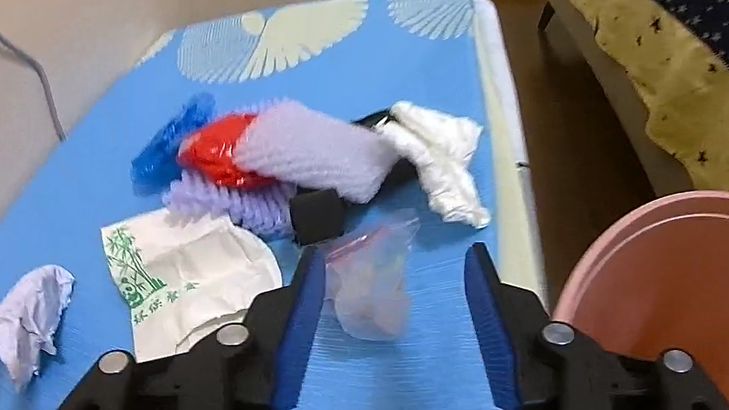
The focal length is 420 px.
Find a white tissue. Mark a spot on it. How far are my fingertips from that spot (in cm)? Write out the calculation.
Where the fingertips would meet: pixel (396, 271), depth ≈ 12.9 cm
White tissue: pixel (440, 142), depth ≈ 22.6 cm
Forward = object depth - fingertip depth = 22.6 - 12.9 = 9.7 cm
Right of the fingertips ≈ 2.5 cm
Down from the fingertips ≈ -4.4 cm
Straight-line distance = √(forward² + right² + down²) = √(9.7² + 2.5² + (-4.4)²) = 10.9 cm
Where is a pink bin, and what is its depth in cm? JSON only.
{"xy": [724, 279], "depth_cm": 22.7}
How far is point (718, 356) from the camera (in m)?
0.24
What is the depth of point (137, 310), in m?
0.20
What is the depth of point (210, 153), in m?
0.24
